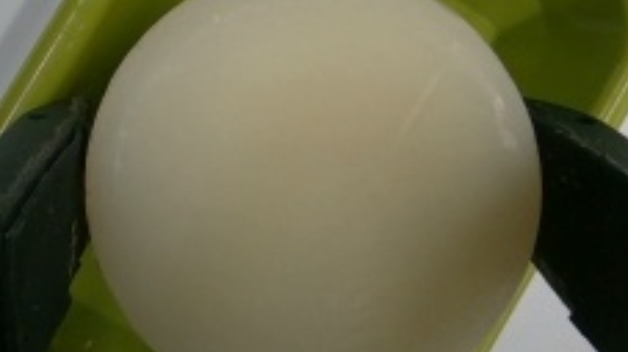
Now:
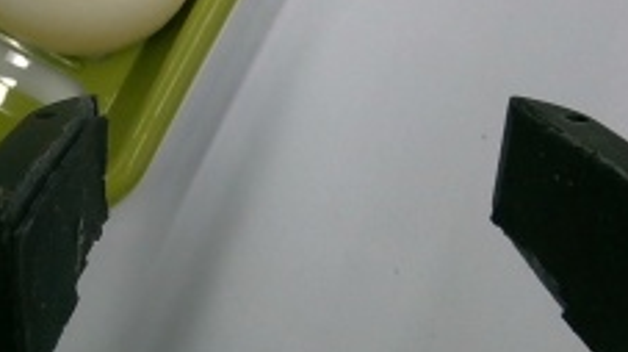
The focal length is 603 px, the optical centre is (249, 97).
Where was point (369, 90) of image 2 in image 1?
out of view
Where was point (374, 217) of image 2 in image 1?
out of view
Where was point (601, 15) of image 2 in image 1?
out of view
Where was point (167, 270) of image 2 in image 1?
out of view
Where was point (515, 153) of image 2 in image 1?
on the gripper
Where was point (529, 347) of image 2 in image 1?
out of view
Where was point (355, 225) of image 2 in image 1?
out of view
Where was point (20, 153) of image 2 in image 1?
on the gripper
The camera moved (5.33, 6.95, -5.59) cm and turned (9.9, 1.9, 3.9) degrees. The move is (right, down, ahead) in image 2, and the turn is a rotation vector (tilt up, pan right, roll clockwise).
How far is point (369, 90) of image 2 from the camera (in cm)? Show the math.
Match in image 1: out of view, so can't triangulate
Depth by eye ≈ 19.2 cm
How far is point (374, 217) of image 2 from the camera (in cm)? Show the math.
Match in image 1: out of view, so can't triangulate
Depth by eye ≈ 18.6 cm
